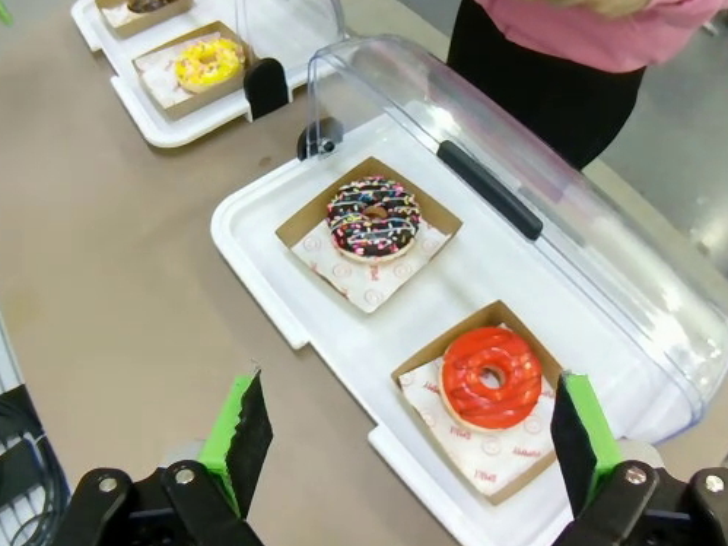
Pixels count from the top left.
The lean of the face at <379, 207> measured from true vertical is 85°.
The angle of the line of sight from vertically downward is 30°.
